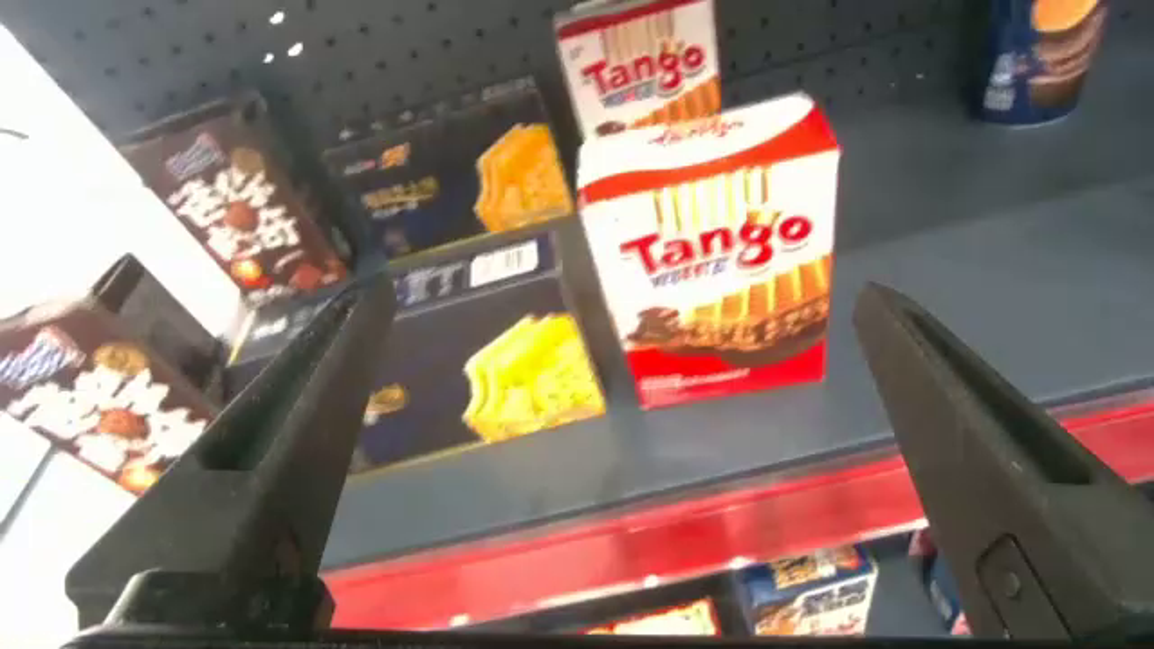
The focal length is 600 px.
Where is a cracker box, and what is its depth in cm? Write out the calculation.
Pixel: (707, 190)
Endpoints: (601, 282), (832, 231)
Size in the image = sqrt((832 - 601)**2 + (282 - 231)**2) = 237 px
Real size ~ 9.7 cm
Distance from the camera = focal length * real size / size in the image = 600 * 9.7 / 237 = 24.6 cm
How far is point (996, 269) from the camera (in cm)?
34.1
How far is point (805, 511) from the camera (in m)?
0.29
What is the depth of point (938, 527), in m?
0.10
